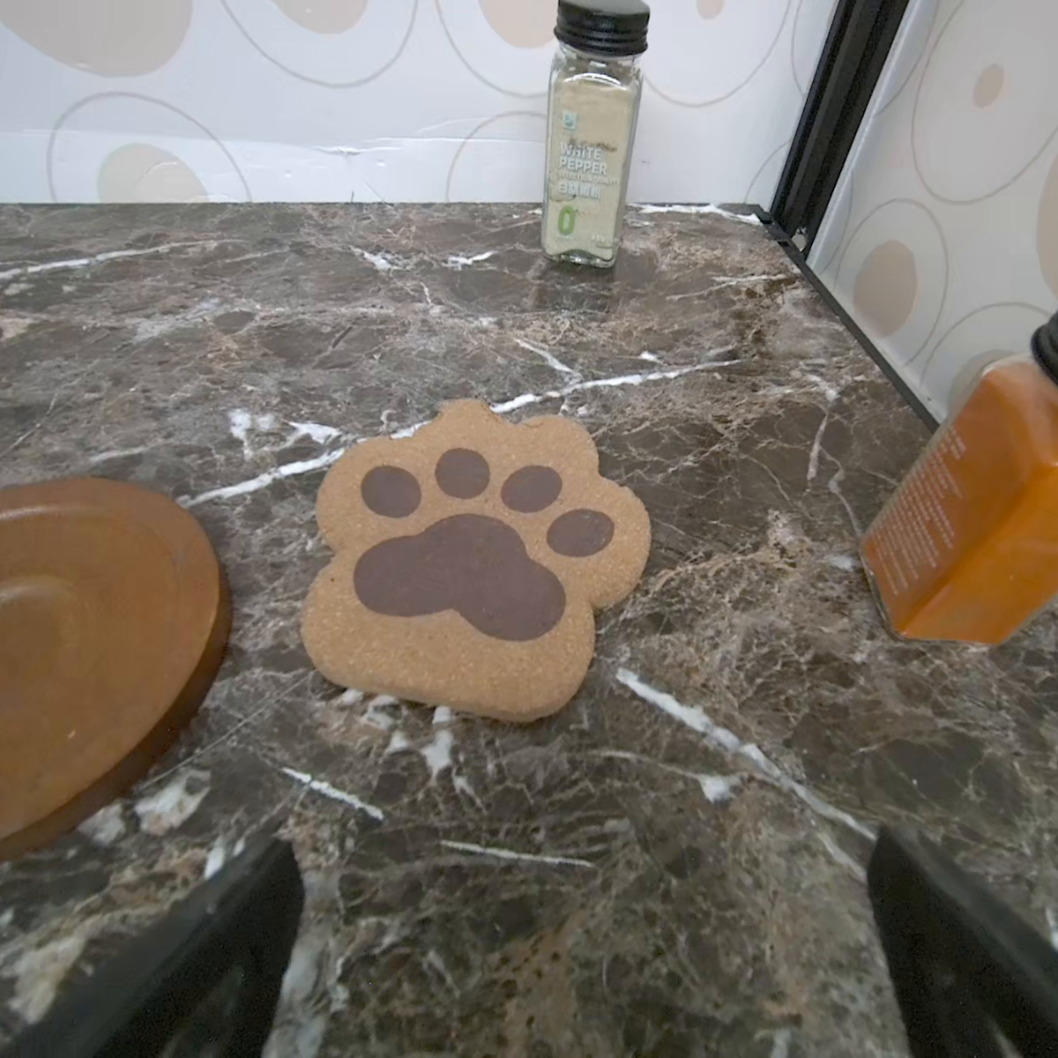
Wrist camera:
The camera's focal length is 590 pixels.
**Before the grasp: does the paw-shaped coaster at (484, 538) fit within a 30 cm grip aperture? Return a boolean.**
True

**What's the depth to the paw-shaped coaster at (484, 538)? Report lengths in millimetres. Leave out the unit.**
205

